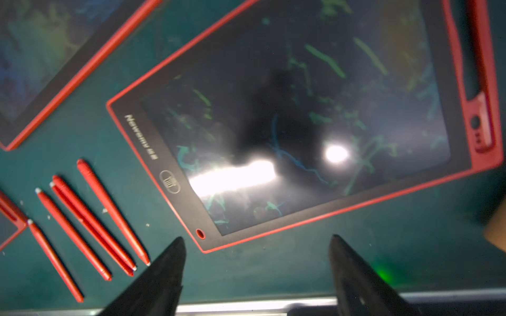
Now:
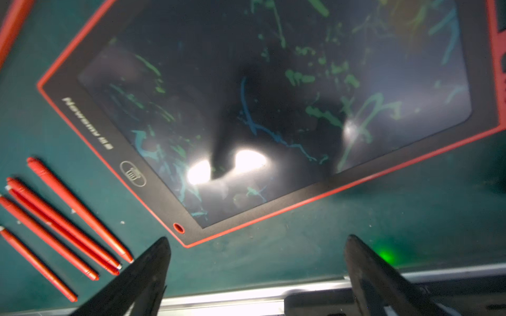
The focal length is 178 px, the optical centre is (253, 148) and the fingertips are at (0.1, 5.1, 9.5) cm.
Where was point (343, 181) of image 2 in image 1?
[349, 203]
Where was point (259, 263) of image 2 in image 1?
[268, 274]
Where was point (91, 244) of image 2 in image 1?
[113, 243]
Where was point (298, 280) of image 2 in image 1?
[302, 294]
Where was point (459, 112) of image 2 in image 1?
[442, 156]
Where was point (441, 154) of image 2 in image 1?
[429, 187]
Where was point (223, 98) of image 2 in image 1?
[258, 127]
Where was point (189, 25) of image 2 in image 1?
[240, 72]
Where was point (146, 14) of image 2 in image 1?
[208, 61]
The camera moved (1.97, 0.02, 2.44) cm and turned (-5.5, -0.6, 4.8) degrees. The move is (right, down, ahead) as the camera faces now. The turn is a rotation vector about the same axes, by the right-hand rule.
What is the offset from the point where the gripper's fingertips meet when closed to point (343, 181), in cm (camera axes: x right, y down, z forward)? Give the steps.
In image 1: (349, 203)
Lens distortion: small
With the camera's turn undone = (349, 203) rotated by (5.5, 0.6, -4.8) degrees = (353, 177)
Shift in x = 353 - 343 = 10 px
Pixels from centre = 353 - 253 = 100 px
Depth = (focal length * move right - pixels from centre * move ahead) / shift = (178 * 1.97 - 100 * 2.44) / 10 = (350.66 - 244) / 10 = 106.66 / 10 = 10.7 cm
Right of the camera = (x - centre x) * depth / focal length = (343 - 253) * 10.7 / 178 = 5.4 cm
Down from the camera = (y - centre y) * depth / focal length = (181 - 148) * 10.7 / 178 = 2.0 cm
Offset = (right, down, depth) - fingertips = (5.4, 2.0, 10.7) - (0.1, 5.1, 9.5) = (5.3, -3.1, 1.2) cm
Between the fingers? no
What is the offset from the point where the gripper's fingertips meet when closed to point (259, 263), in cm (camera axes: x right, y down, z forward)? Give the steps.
In image 1: (268, 274)
Lens distortion: small
With the camera's turn undone = (268, 274) rotated by (5.5, 0.6, -4.8) degrees = (278, 248)
Shift in x = 278 - 259 = 19 px
Pixels from centre = 278 - 253 = 25 px
Depth = (focal length * move right - pixels from centre * move ahead) / shift = (178 * 1.97 - 25 * 2.44) / 19 = (350.66 - 61) / 19 = 289.66 / 19 = 15.2 cm
Right of the camera: about 0.6 cm
Down from the camera: about 9.2 cm
Offset = (right, down, depth) - fingertips = (0.6, 9.2, 15.2) - (0.1, 5.1, 9.5) = (0.5, 4.1, 5.7) cm
Between the fingers? no
